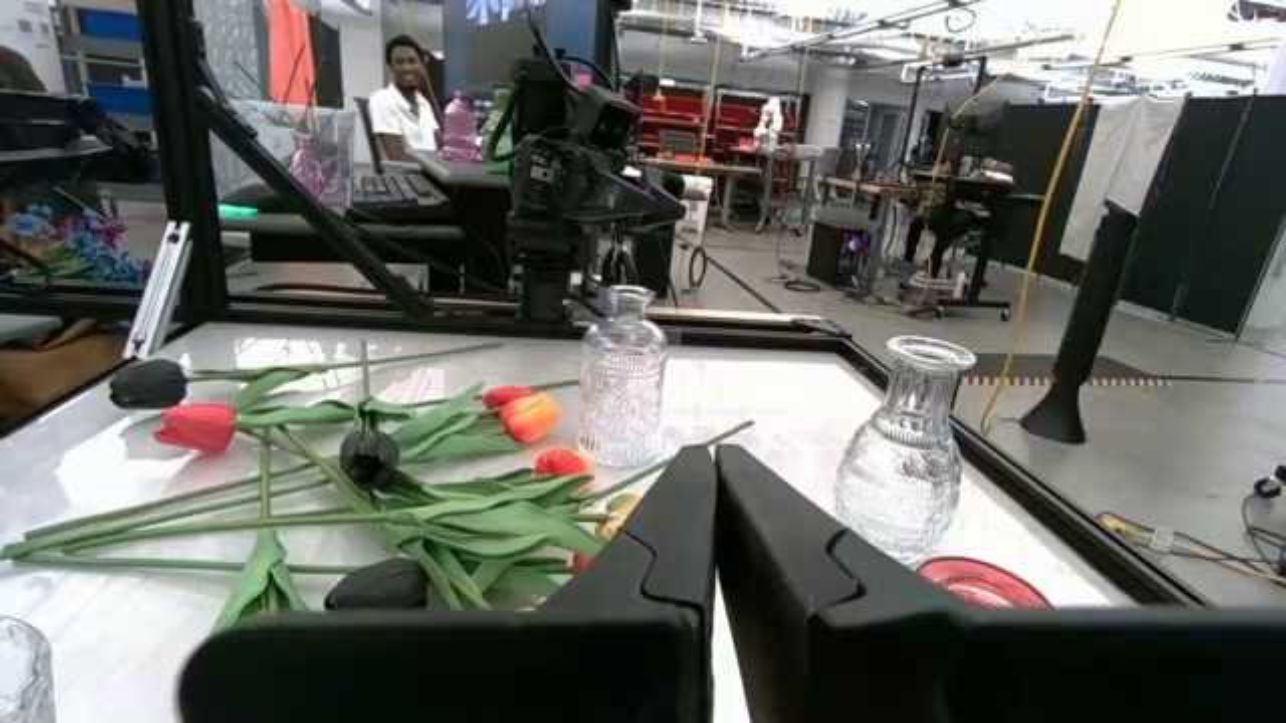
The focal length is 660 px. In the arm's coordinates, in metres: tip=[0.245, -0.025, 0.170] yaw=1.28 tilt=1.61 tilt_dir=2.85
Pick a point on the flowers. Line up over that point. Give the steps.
Flowers: pixel (362, 483)
Going straight down, the gripper lands: below the picture
Gap right in the picture ~ -0.171 m
Gap up in the picture ~ 0.256 m
Picture right, in the arm's axes = (cos(yaw), sin(yaw)) = (cos(1.28), sin(1.28)) = (0.287, 0.958)
Picture up, in the arm's axes = (-sin(yaw), cos(yaw)) = (-0.958, 0.287)
Move = gap right * picture right + gap up * picture up = -0.171 * (0.287, 0.958) + 0.256 * (-0.958, 0.287) = (-0.294, -0.090) m
New position = tip + move = (0.245, -0.025) + (-0.294, -0.090) = (-0.049, -0.115) m
Length of the move = sqrt((-0.294)**2 + (-0.090)**2) = 0.307 m
Lined up before the move (within 0.02 m)? 0.307 >= 0.02, so no
